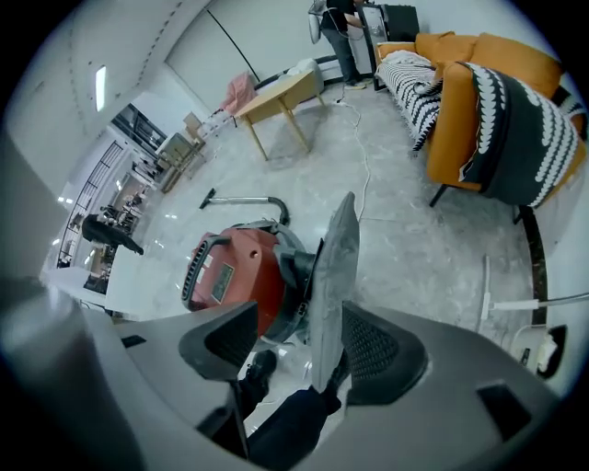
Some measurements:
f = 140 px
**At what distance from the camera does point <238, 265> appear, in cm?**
About 20 cm

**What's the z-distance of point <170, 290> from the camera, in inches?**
About 42 in

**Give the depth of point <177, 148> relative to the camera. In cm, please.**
About 238 cm

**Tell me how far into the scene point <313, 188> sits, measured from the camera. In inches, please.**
About 31 in

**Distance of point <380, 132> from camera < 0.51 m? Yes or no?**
No

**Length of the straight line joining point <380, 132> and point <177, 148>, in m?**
About 4.00 m

